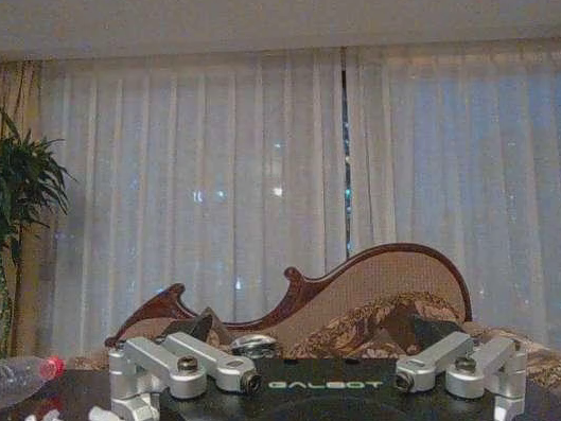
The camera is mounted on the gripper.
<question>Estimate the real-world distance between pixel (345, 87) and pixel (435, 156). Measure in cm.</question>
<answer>Roughly 74.2 cm</answer>
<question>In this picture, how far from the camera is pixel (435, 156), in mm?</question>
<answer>Roughly 2626 mm</answer>
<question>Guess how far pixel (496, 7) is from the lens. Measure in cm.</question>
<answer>Roughly 213.3 cm</answer>
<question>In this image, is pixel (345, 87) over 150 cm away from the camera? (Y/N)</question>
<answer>Y</answer>
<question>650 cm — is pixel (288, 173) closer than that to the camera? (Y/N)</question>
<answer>Y</answer>
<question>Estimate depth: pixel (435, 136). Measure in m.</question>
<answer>Roughly 2.646 m</answer>
